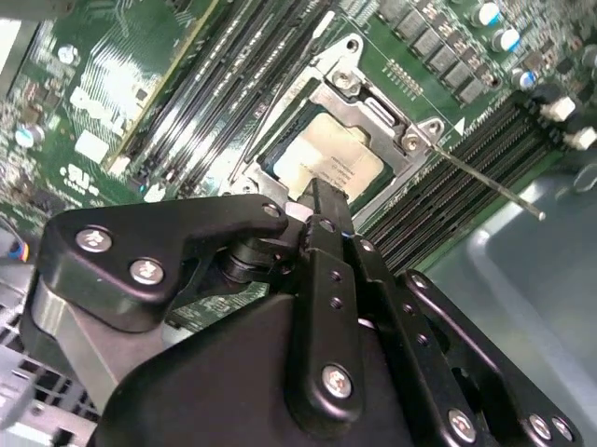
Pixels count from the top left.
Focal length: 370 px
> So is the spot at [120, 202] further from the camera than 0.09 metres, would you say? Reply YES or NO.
YES
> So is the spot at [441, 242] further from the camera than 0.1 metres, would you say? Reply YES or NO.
YES
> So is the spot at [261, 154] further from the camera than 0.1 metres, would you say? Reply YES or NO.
YES
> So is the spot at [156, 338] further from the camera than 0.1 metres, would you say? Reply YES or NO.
NO
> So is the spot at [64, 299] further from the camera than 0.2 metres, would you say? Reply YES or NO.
NO
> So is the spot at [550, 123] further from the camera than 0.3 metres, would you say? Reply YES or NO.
NO
